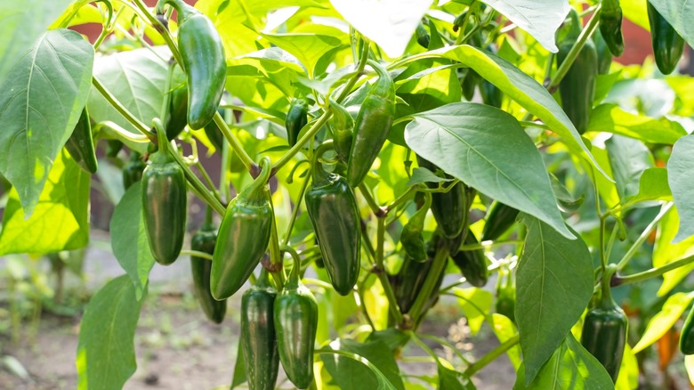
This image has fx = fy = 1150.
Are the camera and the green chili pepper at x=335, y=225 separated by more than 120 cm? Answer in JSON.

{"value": false}

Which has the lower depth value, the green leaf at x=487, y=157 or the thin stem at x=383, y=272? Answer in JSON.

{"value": "green leaf"}

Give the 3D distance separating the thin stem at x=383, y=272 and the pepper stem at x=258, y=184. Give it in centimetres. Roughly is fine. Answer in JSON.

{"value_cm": 18}

